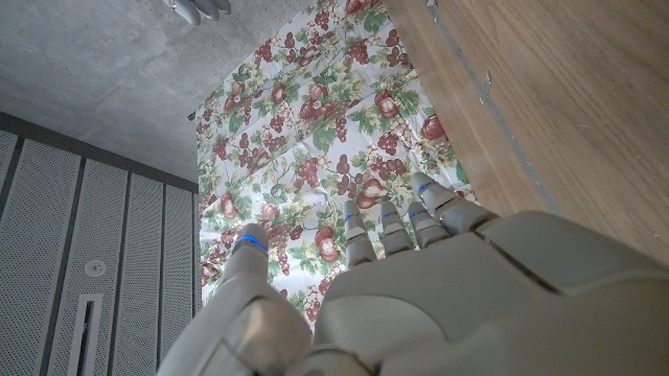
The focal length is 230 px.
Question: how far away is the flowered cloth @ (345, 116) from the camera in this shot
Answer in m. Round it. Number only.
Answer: 0.71

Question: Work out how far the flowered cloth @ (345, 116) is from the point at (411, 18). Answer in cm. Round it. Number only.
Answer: 27

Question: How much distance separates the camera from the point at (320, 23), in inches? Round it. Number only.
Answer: 35

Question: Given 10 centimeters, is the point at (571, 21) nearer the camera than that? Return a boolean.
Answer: false

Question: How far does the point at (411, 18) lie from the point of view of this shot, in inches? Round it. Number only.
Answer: 21

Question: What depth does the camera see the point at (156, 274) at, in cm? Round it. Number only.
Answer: 127

